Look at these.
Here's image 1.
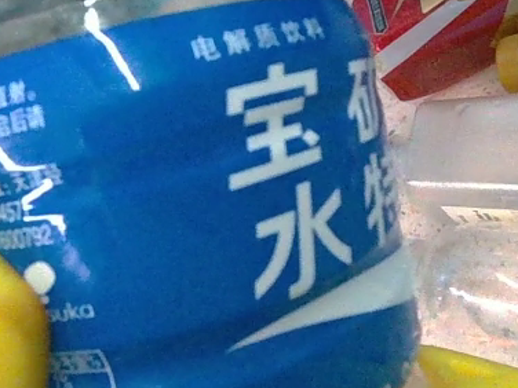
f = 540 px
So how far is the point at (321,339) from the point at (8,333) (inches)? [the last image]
1.4 inches
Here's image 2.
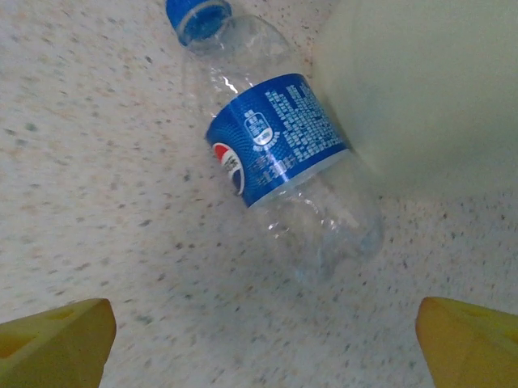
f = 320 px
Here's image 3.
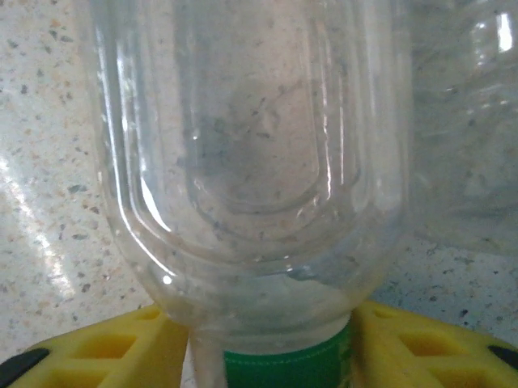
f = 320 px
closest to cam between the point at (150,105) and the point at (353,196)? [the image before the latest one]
The point at (353,196)
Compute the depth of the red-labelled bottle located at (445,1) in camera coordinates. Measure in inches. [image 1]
11.0 inches
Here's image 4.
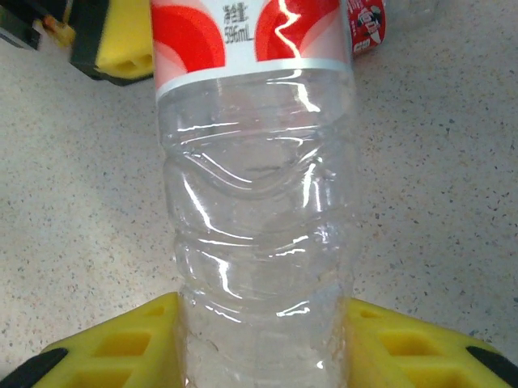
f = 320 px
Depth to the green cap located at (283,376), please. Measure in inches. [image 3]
2.4 inches
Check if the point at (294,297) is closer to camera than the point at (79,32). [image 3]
Yes
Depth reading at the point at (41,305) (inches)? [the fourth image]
11.5 inches
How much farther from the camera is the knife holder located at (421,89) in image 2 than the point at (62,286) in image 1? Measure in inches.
2.1 inches
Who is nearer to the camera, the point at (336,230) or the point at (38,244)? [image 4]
The point at (336,230)
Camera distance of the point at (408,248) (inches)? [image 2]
8.1 inches
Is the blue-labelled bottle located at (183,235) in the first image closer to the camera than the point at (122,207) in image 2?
Yes
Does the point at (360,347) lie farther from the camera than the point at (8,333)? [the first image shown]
Yes
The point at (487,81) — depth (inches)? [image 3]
4.1 inches
